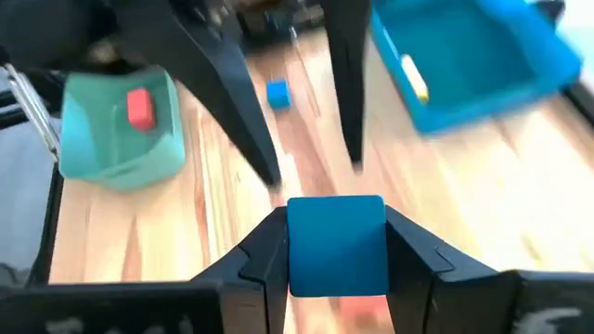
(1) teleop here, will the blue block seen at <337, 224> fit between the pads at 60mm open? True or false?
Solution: True.
